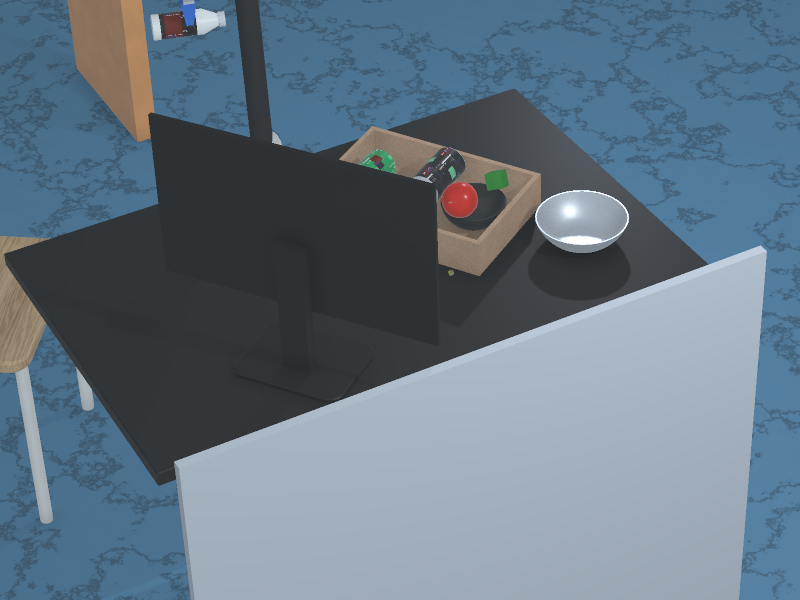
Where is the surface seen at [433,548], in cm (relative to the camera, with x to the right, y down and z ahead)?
(6.1, 45.2, 424.1)

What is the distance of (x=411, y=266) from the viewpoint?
3971mm

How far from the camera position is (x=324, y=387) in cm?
416.3

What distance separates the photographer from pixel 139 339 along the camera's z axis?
430.5 centimetres

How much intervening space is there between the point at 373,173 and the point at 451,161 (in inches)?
27.37

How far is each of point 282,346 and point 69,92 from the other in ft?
8.054

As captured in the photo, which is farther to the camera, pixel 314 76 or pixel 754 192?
pixel 314 76

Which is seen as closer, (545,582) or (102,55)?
(545,582)

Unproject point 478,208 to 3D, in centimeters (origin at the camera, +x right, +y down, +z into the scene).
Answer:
(15.4, -18.0, 458.4)

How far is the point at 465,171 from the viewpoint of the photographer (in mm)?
4638

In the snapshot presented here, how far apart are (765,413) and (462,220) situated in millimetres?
1141

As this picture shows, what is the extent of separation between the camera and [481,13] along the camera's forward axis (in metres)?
6.713

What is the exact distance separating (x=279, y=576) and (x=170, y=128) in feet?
2.638

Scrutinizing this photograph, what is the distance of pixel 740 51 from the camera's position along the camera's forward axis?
650.6cm

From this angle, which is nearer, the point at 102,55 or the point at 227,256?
the point at 227,256

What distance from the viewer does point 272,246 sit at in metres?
4.093

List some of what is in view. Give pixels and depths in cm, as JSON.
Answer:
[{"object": "can", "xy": [442, 169], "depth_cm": 454.2}, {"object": "block", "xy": [496, 179], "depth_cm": 453.0}]

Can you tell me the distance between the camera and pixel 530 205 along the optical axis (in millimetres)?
4555
